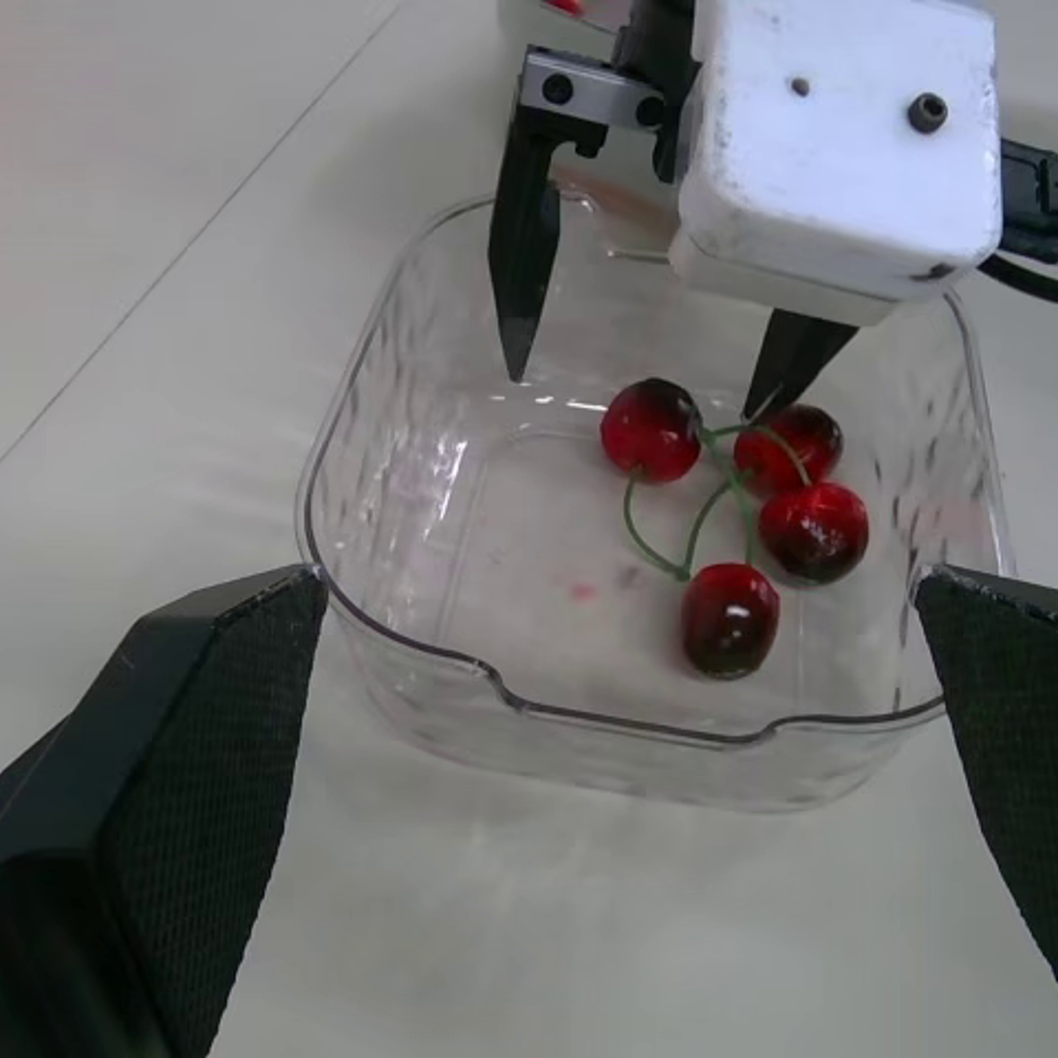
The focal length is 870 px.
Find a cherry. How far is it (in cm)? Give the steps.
Pixel: (651, 428)
Edges: (650, 380), (650, 481)
Span in the image = 481 - 380 = 101 px
Physical span ~ 3.2 cm
Depth = focal length * physical span / span in the image = 870 * 3.2 / 101 = 27.6 cm
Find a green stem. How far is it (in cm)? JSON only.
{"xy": [668, 567], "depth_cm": 26.4}
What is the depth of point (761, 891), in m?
0.210
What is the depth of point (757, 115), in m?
0.129
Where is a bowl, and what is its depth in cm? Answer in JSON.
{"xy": [503, 607], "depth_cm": 25.5}
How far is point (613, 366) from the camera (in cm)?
31.0
